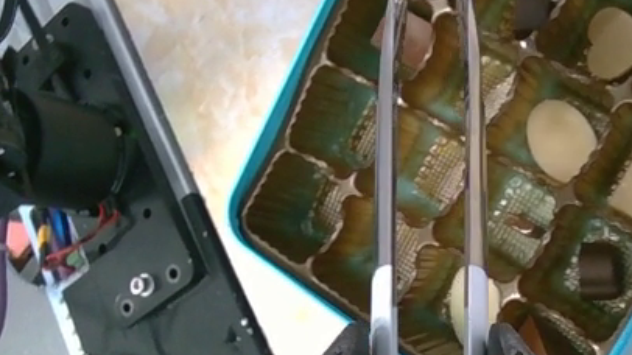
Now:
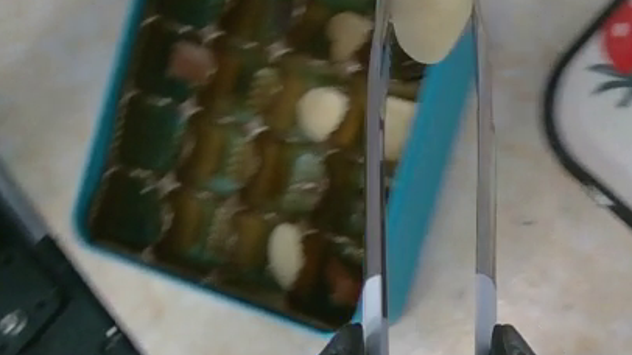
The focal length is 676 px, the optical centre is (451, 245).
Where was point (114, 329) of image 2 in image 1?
[247, 321]
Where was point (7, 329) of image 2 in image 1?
[135, 290]
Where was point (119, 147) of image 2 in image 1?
[295, 124]
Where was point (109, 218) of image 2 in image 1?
[267, 210]
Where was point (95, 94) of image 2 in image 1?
[275, 40]
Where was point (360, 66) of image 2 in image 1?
[621, 85]
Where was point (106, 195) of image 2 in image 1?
[269, 179]
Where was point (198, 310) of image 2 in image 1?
hidden
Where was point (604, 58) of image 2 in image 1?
out of view
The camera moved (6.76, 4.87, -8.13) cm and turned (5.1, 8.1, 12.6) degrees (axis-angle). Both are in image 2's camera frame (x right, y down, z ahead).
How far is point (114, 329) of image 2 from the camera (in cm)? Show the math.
In image 1: (247, 321)
Lens distortion: small
With the camera's turn undone = (247, 321) rotated by (-5.1, -8.1, -12.6) degrees = (164, 445)
Parallax in y = 445 - 329 = 116 px
Pixels from centre = 445 - 245 = 200 px
Depth = (focal length * move down - pixels from centre * move ahead) / parallax = (676 * 4.87 - 200 * (-8.13)) / 116 = (3292.12 - (-1626)) / 116 = 4918.12 / 116 = 42.4 cm
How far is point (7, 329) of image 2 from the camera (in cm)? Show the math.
In image 1: (135, 290)
Lens distortion: too large to triangulate
Depth ~ 43.7 cm
